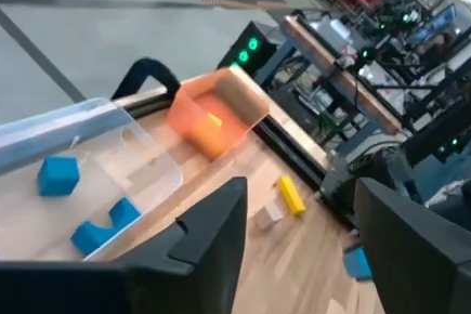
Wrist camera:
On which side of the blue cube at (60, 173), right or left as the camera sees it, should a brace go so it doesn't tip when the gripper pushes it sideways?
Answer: left
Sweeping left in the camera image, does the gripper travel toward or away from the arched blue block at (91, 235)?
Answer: toward
